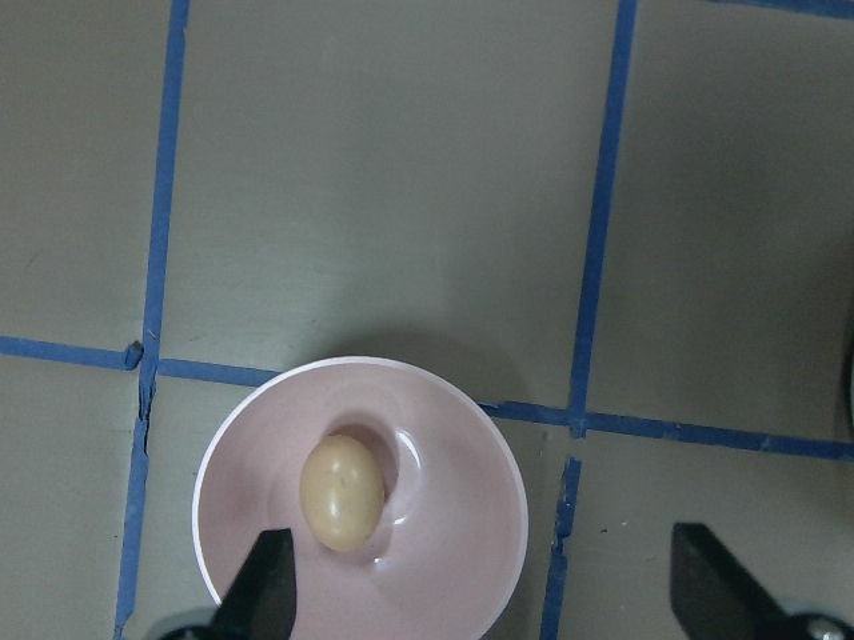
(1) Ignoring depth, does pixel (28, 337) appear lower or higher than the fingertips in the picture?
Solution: Higher.
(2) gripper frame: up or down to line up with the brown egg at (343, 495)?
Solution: Down.
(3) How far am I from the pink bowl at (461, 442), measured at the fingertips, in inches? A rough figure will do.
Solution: About 6 inches.
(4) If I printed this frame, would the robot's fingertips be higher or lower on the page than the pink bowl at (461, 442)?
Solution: Lower.
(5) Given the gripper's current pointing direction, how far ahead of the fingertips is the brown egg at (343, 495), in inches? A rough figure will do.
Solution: About 5 inches.
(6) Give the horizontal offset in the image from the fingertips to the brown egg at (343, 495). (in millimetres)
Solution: Left: 55 millimetres.
